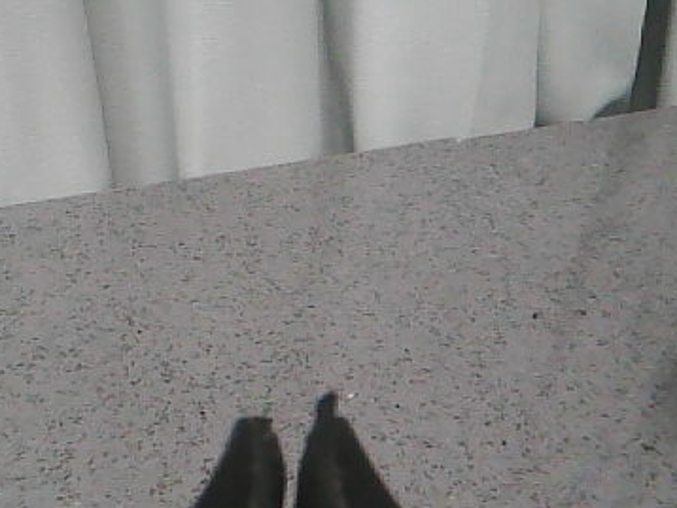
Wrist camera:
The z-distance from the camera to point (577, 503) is 366 millimetres.
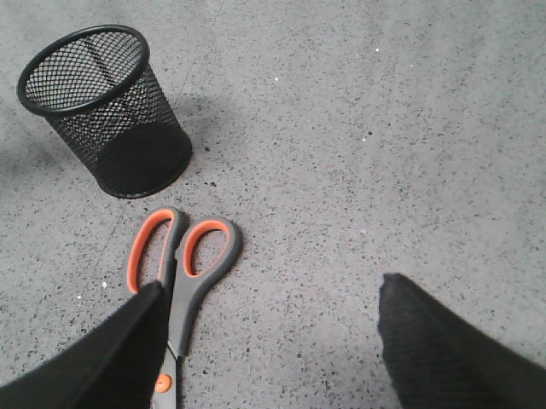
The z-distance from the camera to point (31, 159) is 375 millimetres.
